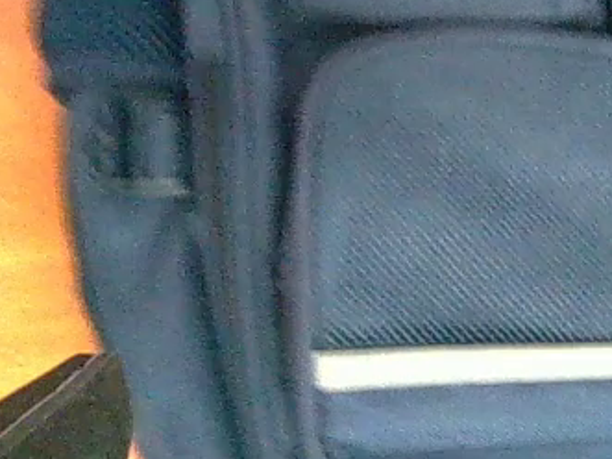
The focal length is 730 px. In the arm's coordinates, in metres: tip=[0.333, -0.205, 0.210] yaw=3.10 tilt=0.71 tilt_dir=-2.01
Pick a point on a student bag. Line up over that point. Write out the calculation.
Student bag: at (599, 230)
Going straight down, the gripper lands at: (279, 345)
Gap right in the image ≈ 0.095 m
Gap up in the image ≈ 0.034 m
Image right, in the arm's axes = (cos(yaw), sin(yaw)) = (cos(3.10), sin(3.10)) = (-0.999, 0.042)
Image up, in the arm's axes = (-sin(yaw), cos(yaw)) = (-0.042, -0.999)
Move = gap right · image right + gap up · image up = 0.095 · (-0.999, 0.042) + 0.034 · (-0.042, -0.999) = (-0.096, -0.030) m
Goal = tip + move = (0.333, -0.205) + (-0.096, -0.030) = (0.237, -0.235) m
Length of the move = √((-0.096)² + (-0.030)²) = 0.101 m
Lined up before the move (within 0.02 m)? 0.101 ≥ 0.02, so no
